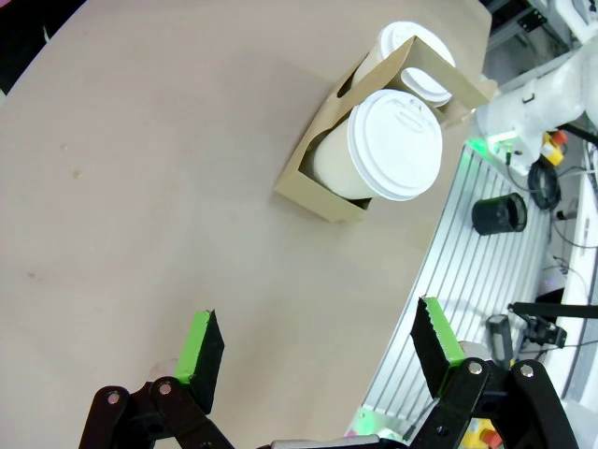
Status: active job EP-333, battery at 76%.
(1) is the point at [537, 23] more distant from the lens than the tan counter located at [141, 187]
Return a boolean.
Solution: true
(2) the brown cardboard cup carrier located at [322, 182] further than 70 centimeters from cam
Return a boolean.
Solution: false
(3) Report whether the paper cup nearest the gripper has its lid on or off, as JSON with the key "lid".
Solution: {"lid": "on"}
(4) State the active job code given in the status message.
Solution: EP-333
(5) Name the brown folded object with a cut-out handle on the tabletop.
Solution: A cardboard cup carrier
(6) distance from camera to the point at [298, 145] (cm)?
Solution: 41.4
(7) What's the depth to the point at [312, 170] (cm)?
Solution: 34.2
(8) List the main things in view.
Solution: Table, cardboard carrier, two lidded cups, gripper fingers, robot arm, black cylindrical container
